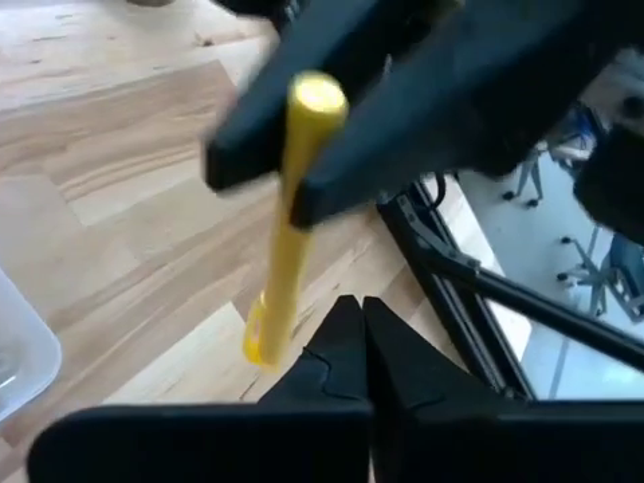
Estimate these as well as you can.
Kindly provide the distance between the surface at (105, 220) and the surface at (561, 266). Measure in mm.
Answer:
~3440 mm
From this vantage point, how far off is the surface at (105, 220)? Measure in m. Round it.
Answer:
~0.27 m
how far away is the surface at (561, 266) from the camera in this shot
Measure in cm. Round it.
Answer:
~314 cm
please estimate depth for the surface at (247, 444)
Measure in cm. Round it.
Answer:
~3 cm
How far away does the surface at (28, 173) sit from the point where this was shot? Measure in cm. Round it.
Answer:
~25 cm
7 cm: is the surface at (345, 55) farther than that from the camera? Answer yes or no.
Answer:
Yes
